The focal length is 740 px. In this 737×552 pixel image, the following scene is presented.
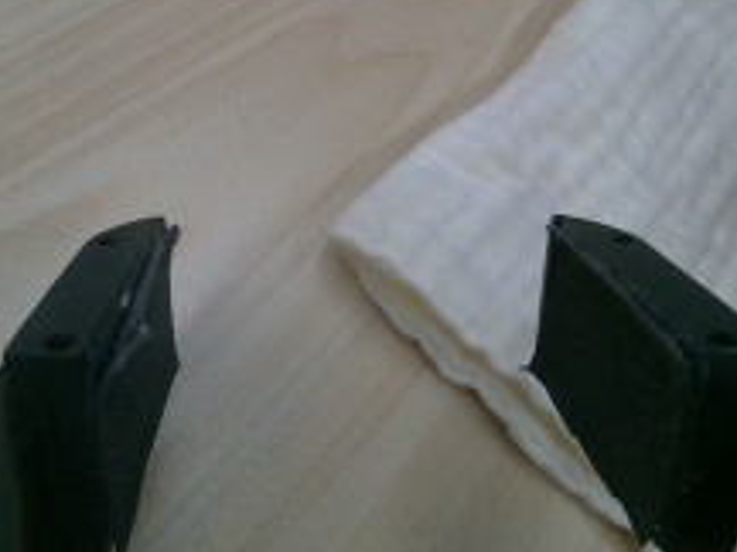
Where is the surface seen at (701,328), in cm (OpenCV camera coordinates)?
(3.2, 0.5, 7.6)

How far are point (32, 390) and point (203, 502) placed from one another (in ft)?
0.202

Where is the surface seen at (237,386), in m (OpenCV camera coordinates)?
(-0.024, 0.020, 0.132)

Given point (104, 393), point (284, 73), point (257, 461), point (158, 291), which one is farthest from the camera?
point (284, 73)

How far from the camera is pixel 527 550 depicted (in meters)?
0.140

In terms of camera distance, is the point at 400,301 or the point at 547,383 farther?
the point at 400,301

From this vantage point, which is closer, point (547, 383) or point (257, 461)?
point (547, 383)

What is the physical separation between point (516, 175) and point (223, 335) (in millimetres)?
70

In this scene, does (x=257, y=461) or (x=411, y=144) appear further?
(x=411, y=144)

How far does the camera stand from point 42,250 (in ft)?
0.424

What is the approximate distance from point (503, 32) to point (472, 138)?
0.054 meters

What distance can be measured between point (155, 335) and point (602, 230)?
58 millimetres

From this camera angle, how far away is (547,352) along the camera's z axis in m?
0.101

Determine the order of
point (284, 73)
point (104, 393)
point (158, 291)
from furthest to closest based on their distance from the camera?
point (284, 73)
point (158, 291)
point (104, 393)

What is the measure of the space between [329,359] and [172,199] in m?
0.044

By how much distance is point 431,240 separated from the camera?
14.5 centimetres

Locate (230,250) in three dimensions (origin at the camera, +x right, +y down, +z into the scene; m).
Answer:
(-0.027, -0.005, 0.142)

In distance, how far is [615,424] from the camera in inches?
3.39

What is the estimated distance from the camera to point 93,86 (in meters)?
0.146

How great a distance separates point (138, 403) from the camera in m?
0.084

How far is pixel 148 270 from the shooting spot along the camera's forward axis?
9.0 cm

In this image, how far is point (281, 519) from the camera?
12.6 centimetres

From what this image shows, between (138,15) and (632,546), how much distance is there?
0.148 m
